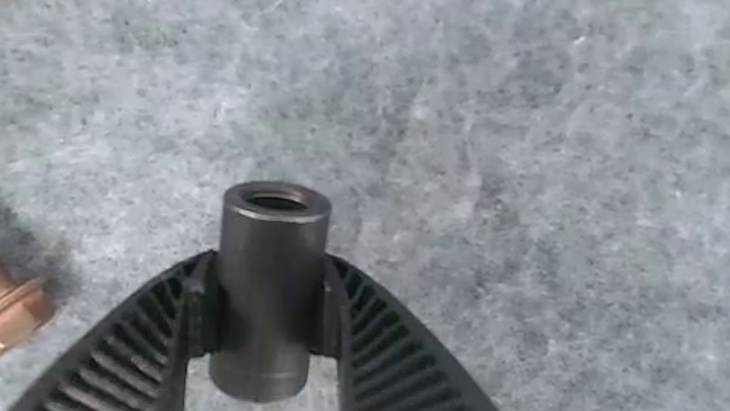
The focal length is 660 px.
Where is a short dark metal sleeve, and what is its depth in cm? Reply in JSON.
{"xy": [274, 229], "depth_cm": 11.5}
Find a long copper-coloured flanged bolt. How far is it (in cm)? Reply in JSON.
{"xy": [9, 310], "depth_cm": 13.9}
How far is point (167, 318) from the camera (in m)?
0.110
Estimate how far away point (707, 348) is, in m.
0.152
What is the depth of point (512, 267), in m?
0.150
